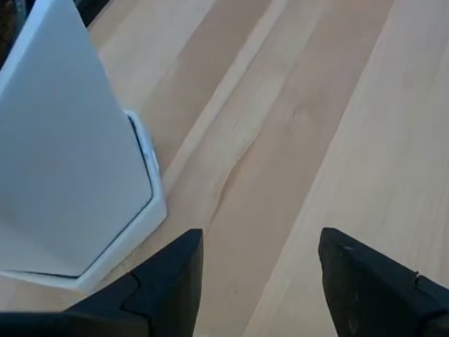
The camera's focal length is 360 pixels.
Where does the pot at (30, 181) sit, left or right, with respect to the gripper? Left.
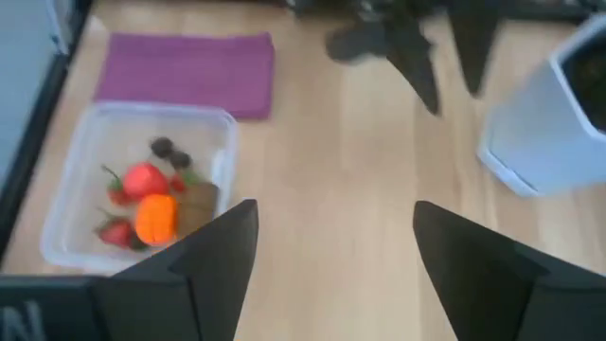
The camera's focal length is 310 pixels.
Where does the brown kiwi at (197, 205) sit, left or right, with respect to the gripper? Left.
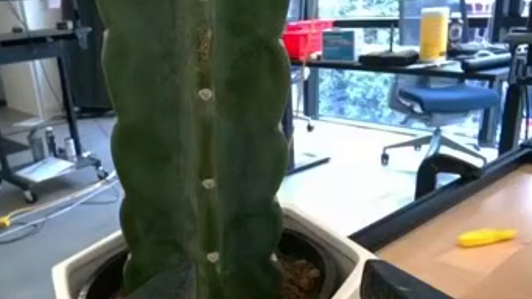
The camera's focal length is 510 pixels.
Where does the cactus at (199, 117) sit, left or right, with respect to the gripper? Left.
